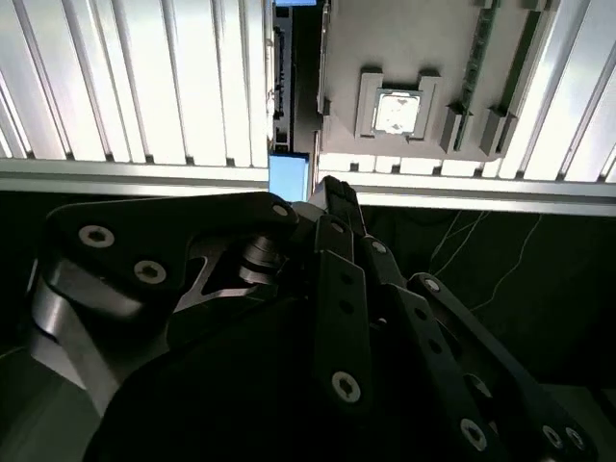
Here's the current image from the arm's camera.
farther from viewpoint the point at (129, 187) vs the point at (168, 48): the point at (129, 187)
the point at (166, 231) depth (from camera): 8 centimetres
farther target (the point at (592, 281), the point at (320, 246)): the point at (592, 281)
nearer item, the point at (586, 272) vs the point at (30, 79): the point at (30, 79)
